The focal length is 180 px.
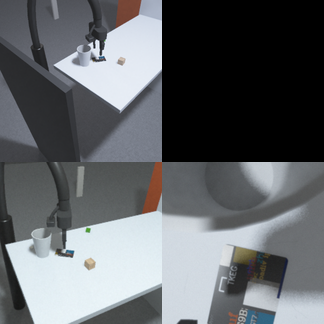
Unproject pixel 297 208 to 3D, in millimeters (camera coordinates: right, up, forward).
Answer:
(43, 28, 145)

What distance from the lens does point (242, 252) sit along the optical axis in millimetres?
149

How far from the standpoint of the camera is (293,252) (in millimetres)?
148

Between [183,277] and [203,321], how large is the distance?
41 mm

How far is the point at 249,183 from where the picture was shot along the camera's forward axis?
0.142 metres

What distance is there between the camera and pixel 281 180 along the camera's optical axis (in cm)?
10.7

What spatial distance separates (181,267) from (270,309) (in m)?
0.081

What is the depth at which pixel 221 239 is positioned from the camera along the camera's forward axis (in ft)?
0.493

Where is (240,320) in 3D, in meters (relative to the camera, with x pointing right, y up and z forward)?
(-0.002, -0.064, 0.153)

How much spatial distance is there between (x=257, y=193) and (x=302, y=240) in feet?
0.171

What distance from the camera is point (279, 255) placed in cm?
14.9

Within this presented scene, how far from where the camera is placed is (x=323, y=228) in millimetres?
145

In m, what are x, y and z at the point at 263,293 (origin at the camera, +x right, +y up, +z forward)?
(0.017, -0.042, 0.151)

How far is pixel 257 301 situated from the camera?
5.96 inches

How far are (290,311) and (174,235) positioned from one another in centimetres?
11.4

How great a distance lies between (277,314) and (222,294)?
0.160 ft

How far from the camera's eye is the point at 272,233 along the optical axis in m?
0.148
